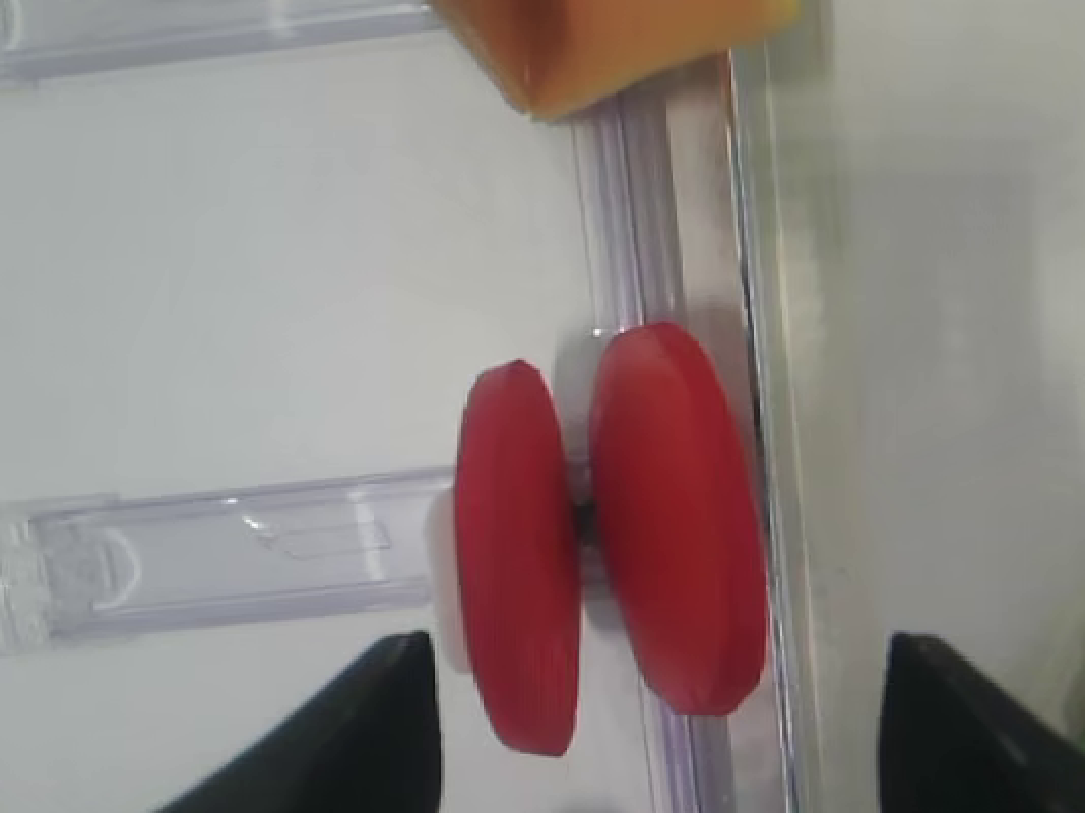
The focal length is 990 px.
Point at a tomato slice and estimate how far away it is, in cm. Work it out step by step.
Location: (517, 543)
Edges: (502, 367), (533, 750)
Size in the image = √((533 - 502)² + (750 - 367)²) = 384 px
Actual size ≈ 7.2 cm
Distance = focal length × actual size / size in the image = 990 × 7.2 / 384 = 18.6 cm
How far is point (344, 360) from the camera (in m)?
0.248
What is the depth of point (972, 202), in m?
0.232
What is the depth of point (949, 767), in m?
0.097
